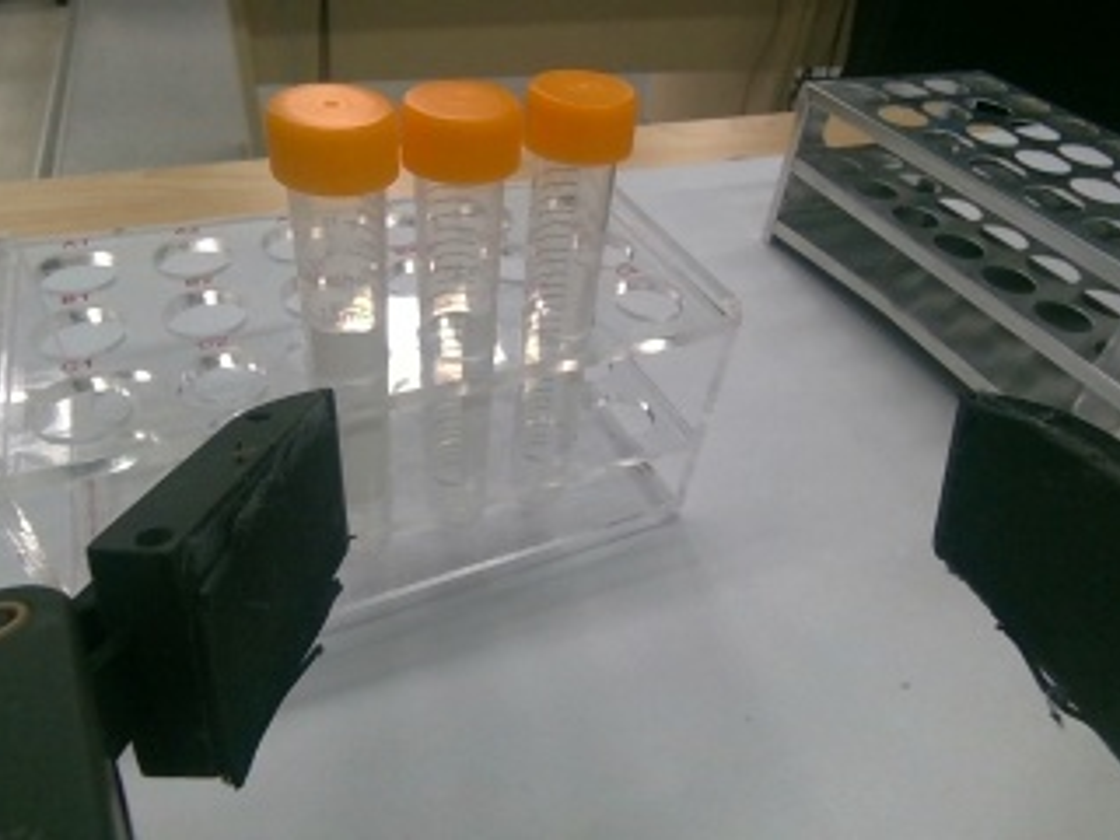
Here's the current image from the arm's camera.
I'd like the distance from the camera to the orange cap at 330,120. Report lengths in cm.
11.7 centimetres
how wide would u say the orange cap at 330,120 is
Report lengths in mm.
20 millimetres
